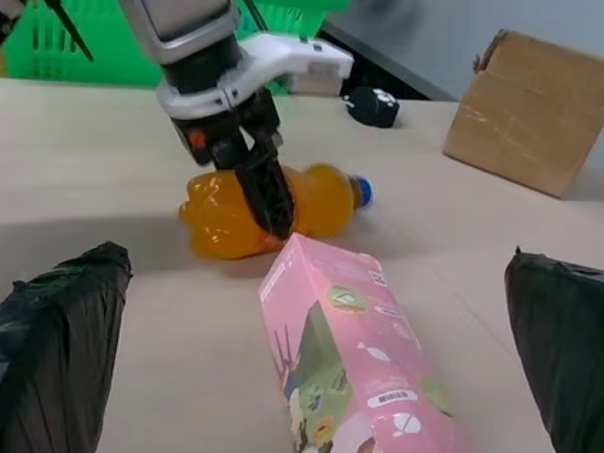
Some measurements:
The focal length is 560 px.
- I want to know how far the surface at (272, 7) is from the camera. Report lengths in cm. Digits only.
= 63.3
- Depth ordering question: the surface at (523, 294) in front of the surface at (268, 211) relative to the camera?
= Yes
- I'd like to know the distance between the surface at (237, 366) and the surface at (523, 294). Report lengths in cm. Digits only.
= 23.8
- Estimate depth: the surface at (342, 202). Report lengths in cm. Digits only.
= 42.2
